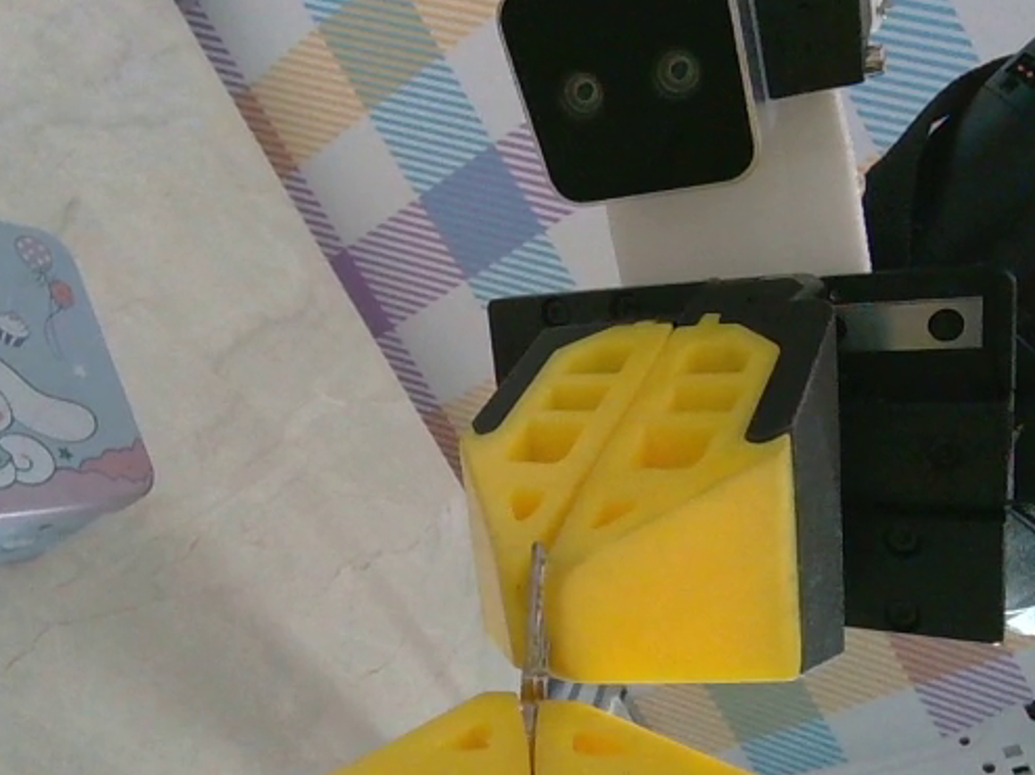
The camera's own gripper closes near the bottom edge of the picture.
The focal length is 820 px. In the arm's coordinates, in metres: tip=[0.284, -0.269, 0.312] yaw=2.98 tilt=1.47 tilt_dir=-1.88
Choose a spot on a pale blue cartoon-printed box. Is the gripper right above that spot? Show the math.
Pale blue cartoon-printed box: pixel (7, 443)
Where the gripper would land: left of the image
Offset right in the image ≈ -0.035 m (measured parallel to the ground, though from here the point appears right of the landing spot)
Offset up in the image ≈ 0.186 m
Image right, in the arm's axes = (cos(yaw), sin(yaw)) = (cos(2.98), sin(2.98)) = (-0.987, 0.161)
Image up, in the arm's axes = (-sin(yaw), cos(yaw)) = (-0.161, -0.987)
Move = offset right * image right + offset up * image up = -0.035 * (-0.987, 0.161) + 0.186 * (-0.161, -0.987) = (0.005, -0.189) m
Target = tip + move = (0.284, -0.269) + (0.005, -0.189) = (0.289, -0.458) m
Length of the move = sqrt(0.005^2 + (-0.189)^2) = 0.189 m
Lined up (within 0.02 m)? 0.189 >= 0.02, so no
